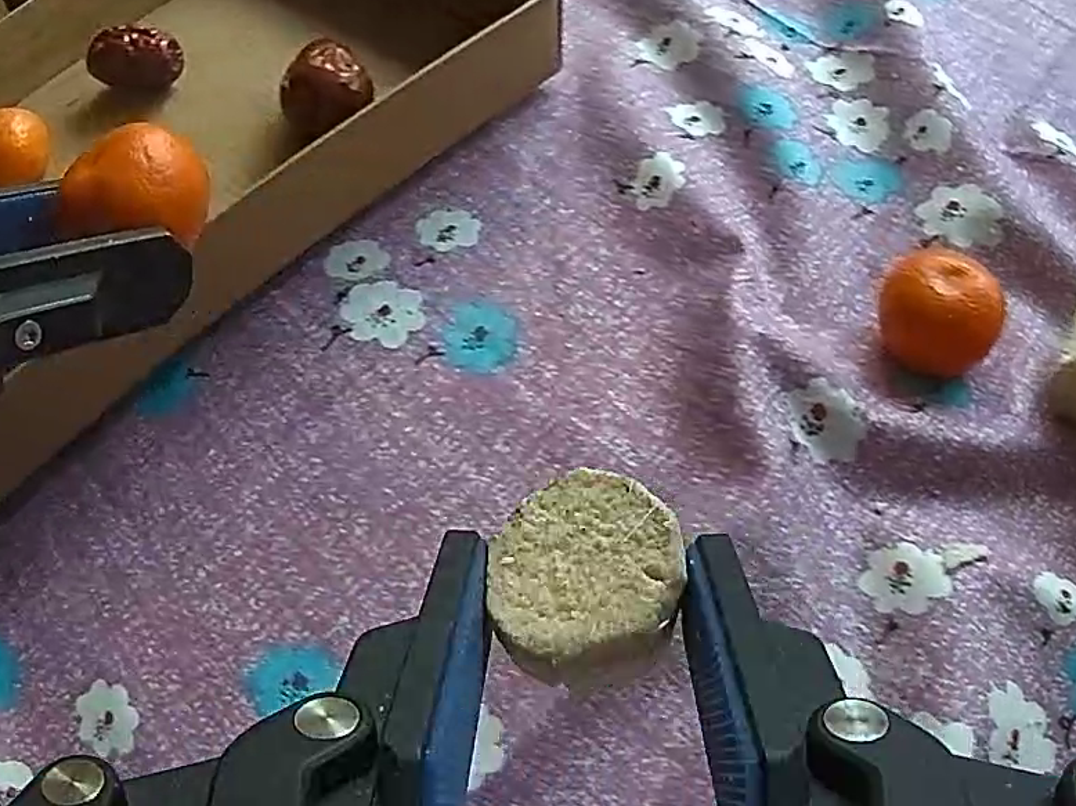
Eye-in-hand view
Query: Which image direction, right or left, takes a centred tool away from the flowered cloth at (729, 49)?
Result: left
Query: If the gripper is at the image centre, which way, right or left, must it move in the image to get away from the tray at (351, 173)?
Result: right
